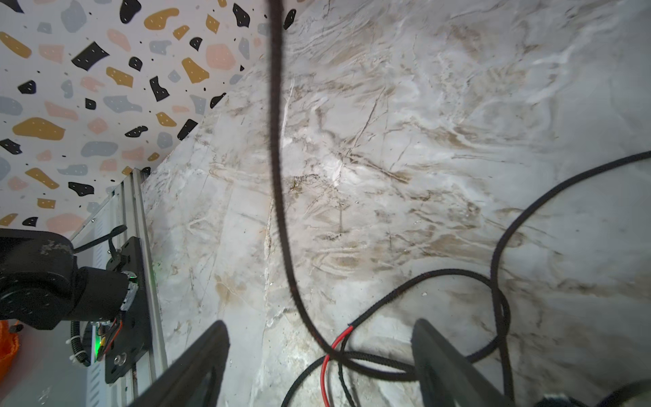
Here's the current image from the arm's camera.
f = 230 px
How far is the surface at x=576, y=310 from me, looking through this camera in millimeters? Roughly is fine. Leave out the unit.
147

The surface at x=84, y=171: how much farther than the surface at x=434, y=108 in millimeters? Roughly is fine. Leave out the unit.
237

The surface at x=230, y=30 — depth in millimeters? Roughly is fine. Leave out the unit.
501

